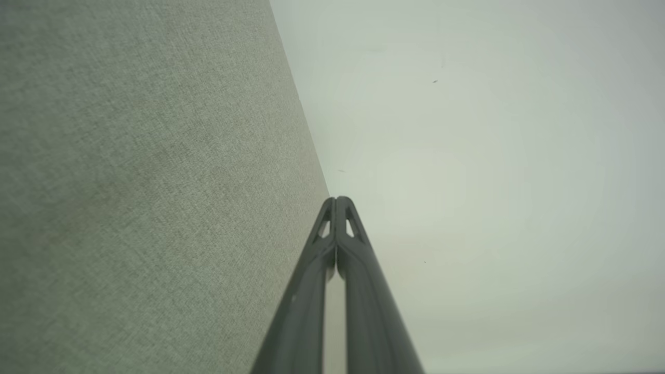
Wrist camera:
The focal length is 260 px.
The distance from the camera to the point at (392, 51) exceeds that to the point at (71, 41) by 0.333 m.
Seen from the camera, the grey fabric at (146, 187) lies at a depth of 0.150 m.
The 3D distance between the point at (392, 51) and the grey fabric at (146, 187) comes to 0.439 m.
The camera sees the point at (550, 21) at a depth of 0.397 m.
